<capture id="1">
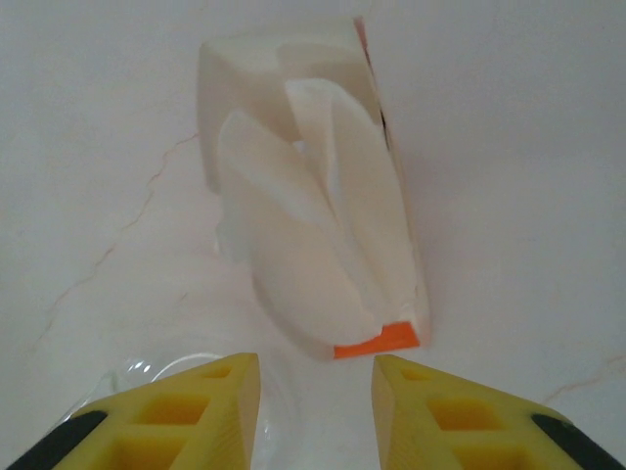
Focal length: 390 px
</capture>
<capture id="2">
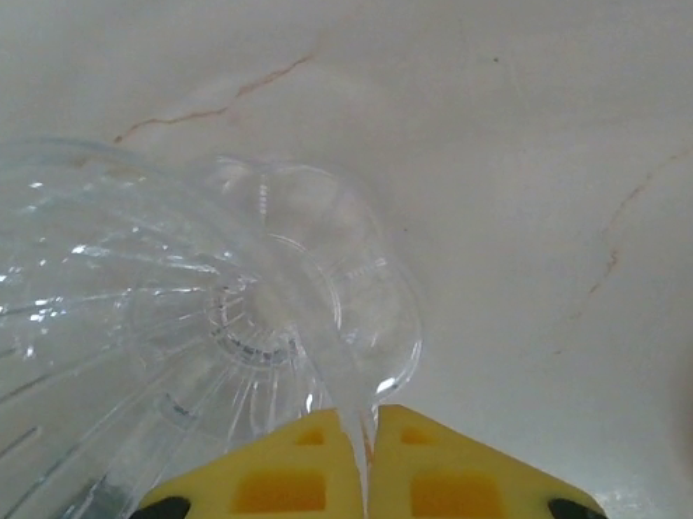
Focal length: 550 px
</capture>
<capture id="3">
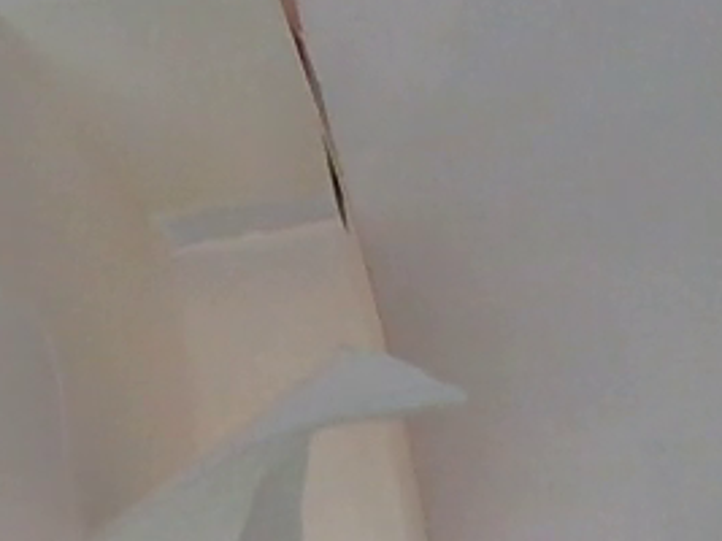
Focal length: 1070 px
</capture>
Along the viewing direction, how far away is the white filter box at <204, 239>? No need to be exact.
Roughly 309 mm
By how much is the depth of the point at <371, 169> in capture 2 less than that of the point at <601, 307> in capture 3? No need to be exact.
146 mm
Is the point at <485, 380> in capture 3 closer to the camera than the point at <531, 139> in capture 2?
No
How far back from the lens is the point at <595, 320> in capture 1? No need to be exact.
Roughly 219 mm
